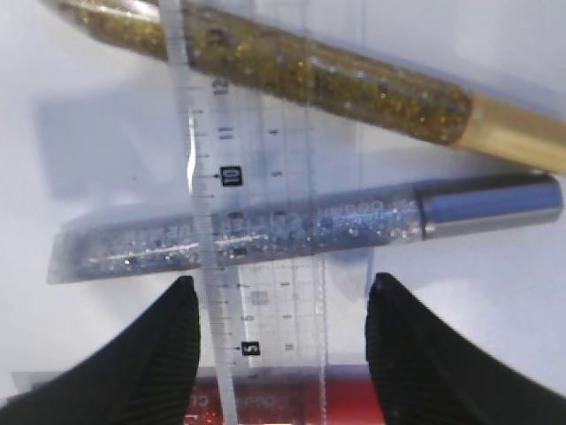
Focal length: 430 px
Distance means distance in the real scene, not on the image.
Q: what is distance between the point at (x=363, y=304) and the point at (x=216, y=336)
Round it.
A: Approximately 2 inches
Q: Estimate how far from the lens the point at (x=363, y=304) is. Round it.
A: Approximately 5 inches
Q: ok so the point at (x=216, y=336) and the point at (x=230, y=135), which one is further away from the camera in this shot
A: The point at (x=216, y=336)
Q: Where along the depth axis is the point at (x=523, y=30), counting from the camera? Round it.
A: Approximately 4 inches
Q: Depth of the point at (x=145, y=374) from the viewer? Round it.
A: Approximately 3 inches
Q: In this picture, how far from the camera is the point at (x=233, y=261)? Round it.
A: Approximately 4 inches
